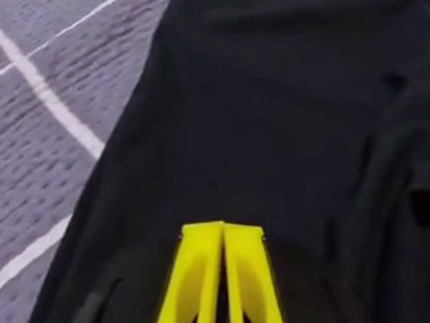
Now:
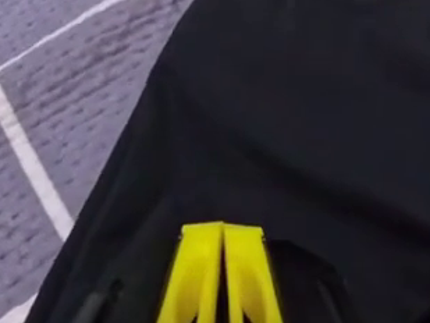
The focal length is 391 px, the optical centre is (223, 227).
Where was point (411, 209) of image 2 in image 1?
[385, 105]
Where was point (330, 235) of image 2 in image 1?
[323, 129]
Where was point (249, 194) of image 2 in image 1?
[250, 107]
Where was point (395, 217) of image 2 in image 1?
[374, 112]
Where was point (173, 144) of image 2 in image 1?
[182, 81]
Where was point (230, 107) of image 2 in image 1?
[223, 52]
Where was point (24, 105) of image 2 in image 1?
[53, 75]
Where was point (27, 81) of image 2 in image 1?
[54, 58]
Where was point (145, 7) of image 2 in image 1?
[142, 0]
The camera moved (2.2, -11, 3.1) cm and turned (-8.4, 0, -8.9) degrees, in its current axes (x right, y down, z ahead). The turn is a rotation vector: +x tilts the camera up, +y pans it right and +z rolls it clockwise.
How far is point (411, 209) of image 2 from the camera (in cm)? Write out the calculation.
In image 1: (385, 105)
Lens distortion: too large to triangulate
Estimated depth ≈ 25.6 cm
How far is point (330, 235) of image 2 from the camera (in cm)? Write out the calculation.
In image 1: (323, 129)
Lens distortion: small
Without the rotation = (323, 129) rotated by (8.4, 0, 8.9) degrees = (347, 83)
Parallax in y = 83 - 235 = -152 px
Pixels from centre = 83 - 227 = -144 px
Depth = (focal length · move down - pixels from centre · move ahead) / parallax = (391 · (-11) - (-144) · 3.1) / (-152) = (-4301 - (-446.4)) / (-152) = -3854.6 / (-152) = 25.4 cm
